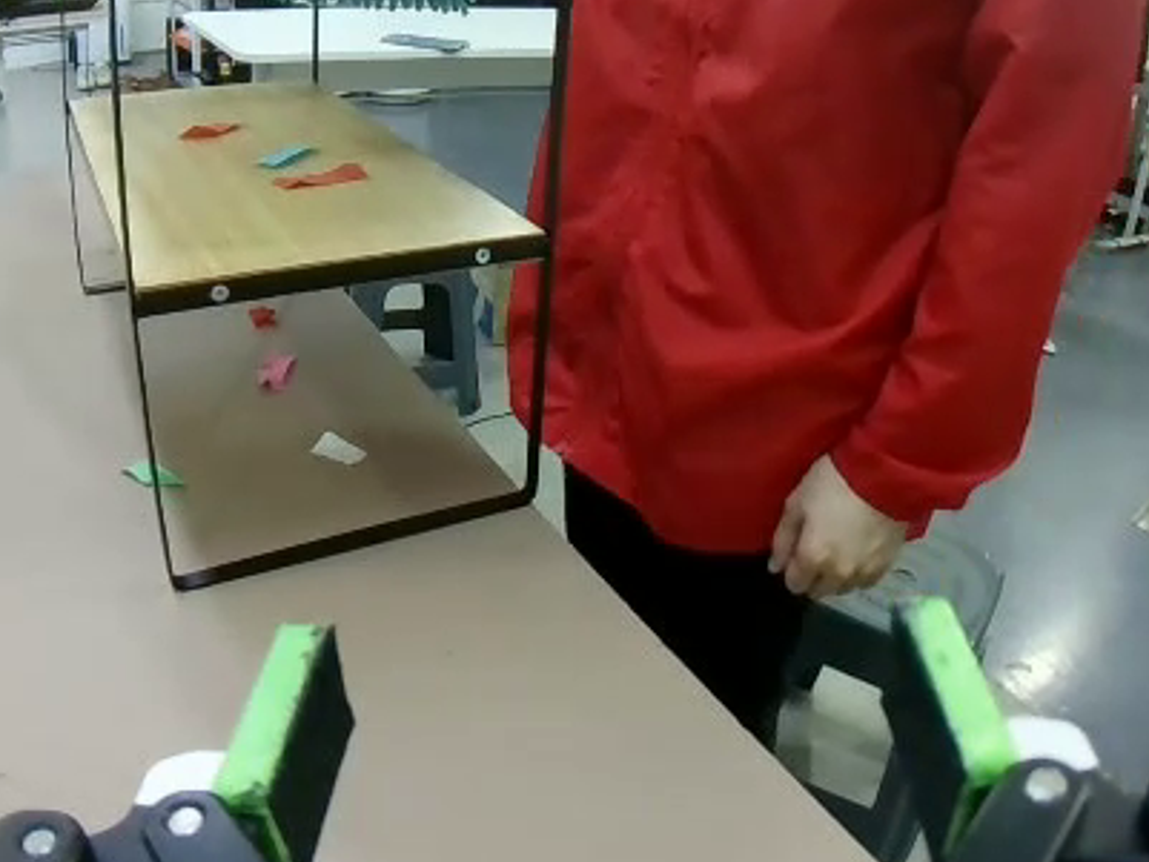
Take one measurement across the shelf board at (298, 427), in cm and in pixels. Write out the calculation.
Physical span ≈ 19.3 cm
Edges: (156, 450), (447, 404)
Apparent span = √((447 - 156)² + (450 - 404)²) = 295 px
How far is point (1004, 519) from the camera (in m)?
2.079
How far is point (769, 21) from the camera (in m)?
0.522
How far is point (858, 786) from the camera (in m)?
1.345
